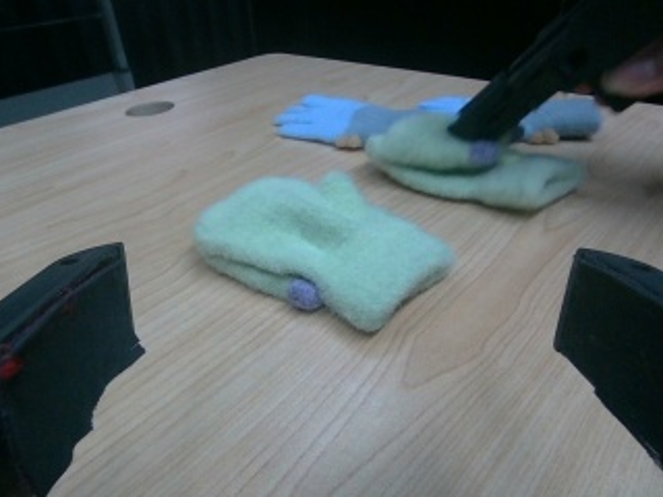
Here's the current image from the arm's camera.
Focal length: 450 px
Prompt: Which has the larger depth value, pixel x=5, y=235 or pixel x=218, y=46?
Response: Pixel x=218, y=46.

Prompt: Could you estimate how far pixel x=13, y=50 is from the camera?
Response: 1389 mm.

Prompt: If I'm looking through this camera, how far away is pixel x=98, y=38?
Response: 1522 mm.

Prompt: Under 80 mm from the camera, pixel x=257, y=340?
Response: No.

Prompt: From pixel x=392, y=145, how far is pixel x=5, y=235?
Response: 236 mm.

Prompt: Can you tell how far pixel x=392, y=145 is from the camera?
Response: 271 mm.

Prompt: Need depth of pixel x=3, y=270 from the camera.
Response: 225 mm.

